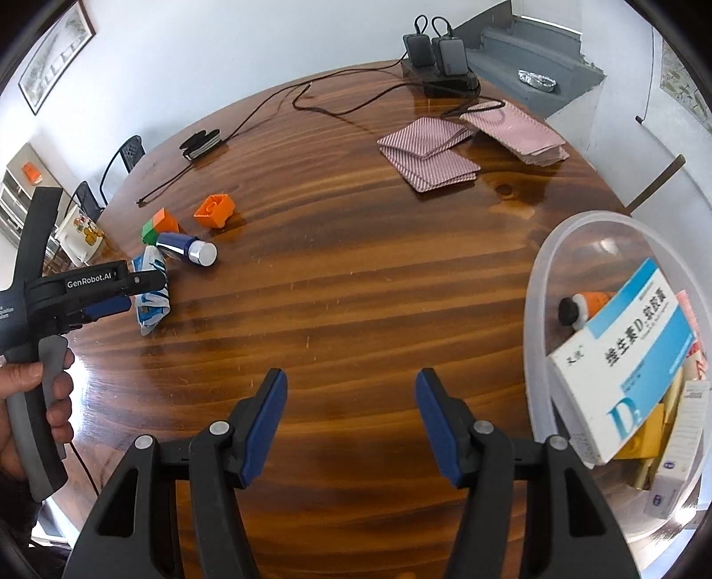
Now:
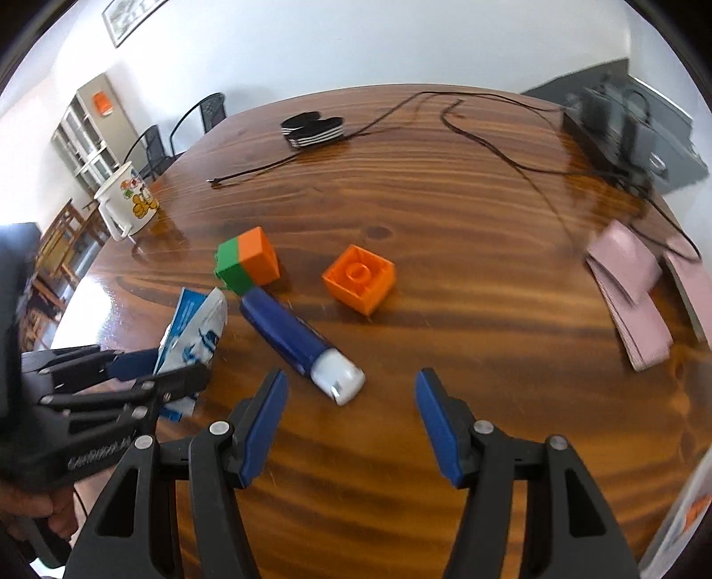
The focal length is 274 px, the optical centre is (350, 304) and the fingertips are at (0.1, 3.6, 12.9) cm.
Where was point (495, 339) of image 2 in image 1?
[294, 211]
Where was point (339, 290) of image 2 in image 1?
[202, 218]
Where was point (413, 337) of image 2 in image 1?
[246, 228]
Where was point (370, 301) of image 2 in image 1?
[220, 218]
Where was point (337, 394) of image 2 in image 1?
[197, 258]
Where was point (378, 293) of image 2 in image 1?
[222, 212]
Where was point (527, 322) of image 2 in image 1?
[318, 196]
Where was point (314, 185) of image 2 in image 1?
[200, 178]
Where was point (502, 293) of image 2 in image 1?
[302, 188]
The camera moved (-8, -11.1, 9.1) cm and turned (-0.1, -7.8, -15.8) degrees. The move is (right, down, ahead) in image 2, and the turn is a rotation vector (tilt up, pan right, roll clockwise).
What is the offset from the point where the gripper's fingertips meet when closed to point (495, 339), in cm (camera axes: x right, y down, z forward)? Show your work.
Match in image 1: (294, 211)
Lens distortion: too large to triangulate
Depth ≈ 14.6 cm
Right of the camera ≈ 8.6 cm
Down from the camera ≈ 2.0 cm
Offset = (right, down, depth) - fingertips = (8.6, 2.0, 14.6) - (0.1, 3.6, 12.9) = (8.5, -1.6, 1.7) cm
Between the fingers? no
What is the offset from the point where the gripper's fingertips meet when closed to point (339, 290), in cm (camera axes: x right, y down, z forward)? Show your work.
Match in image 1: (202, 218)
Lens distortion: too large to triangulate
Depth ≈ 16.2 cm
Right of the camera = (x - centre x) * depth / focal length = (339 - 350) * 16.2 / 274 = -0.7 cm
Down from the camera = (y - centre y) * depth / focal length = (290 - 304) * 16.2 / 274 = -0.8 cm
Offset = (right, down, depth) - fingertips = (-0.7, -0.8, 16.2) - (0.1, 3.6, 12.9) = (-0.8, -4.4, 3.3) cm
Between the fingers? no
